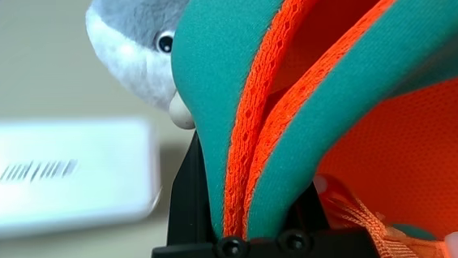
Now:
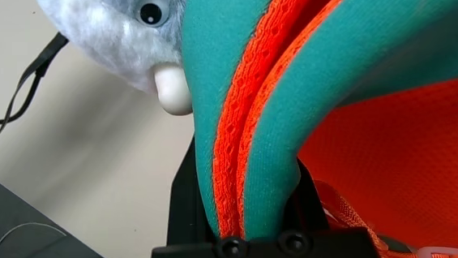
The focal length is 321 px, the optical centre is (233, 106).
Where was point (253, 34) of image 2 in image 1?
moved
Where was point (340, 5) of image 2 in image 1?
moved
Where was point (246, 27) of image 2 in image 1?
moved
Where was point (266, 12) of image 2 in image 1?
moved
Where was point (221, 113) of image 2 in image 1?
moved
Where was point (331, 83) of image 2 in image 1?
moved
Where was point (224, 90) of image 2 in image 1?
moved
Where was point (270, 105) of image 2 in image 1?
moved
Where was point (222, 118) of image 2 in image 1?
moved
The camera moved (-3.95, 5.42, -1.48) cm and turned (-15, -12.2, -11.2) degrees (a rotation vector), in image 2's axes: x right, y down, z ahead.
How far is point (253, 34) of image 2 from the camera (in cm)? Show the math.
In image 1: it moved, so can't triangulate
Depth by eye ≈ 6.2 cm
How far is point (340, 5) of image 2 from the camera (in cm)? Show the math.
In image 1: it moved, so can't triangulate
Depth by eye ≈ 5.4 cm
